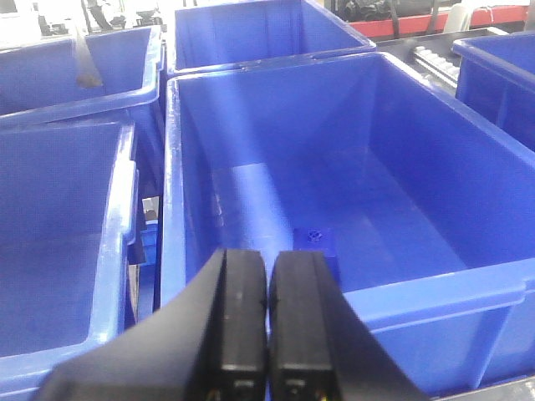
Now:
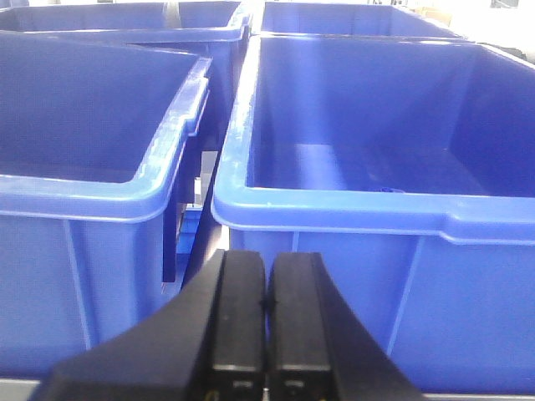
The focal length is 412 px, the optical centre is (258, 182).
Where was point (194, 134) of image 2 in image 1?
[133, 241]
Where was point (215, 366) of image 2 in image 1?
on the gripper
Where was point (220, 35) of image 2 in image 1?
[137, 99]
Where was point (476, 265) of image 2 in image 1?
[382, 336]
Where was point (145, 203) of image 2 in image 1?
hidden
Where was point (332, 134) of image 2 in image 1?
[264, 152]
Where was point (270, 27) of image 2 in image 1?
[186, 35]
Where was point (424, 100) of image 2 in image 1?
[340, 109]
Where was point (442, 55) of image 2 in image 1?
[349, 67]
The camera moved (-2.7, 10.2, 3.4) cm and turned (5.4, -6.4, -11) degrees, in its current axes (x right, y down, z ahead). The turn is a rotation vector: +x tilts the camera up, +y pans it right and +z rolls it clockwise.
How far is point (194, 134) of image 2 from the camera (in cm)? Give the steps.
Match in image 1: (133, 241)
Lens distortion: small
Corrected for the turn = (133, 241) rotated by (-5.4, 6.4, 11) degrees = (168, 258)
Shift in y = 258 - 134 = 124 px
Pixels from centre = 258 - 182 = 76 px
Depth = (focal length · move down - pixels from centre · move ahead) / shift = (412 · 10.2 - 76 · 3.4) / 124 = (4202.4 - 258.4) / 124 = 3944 / 124 = 31.8 cm
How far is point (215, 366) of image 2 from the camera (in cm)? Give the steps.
Match in image 1: it moves with the camera, so can't triangulate
Depth ≈ 7.7 cm
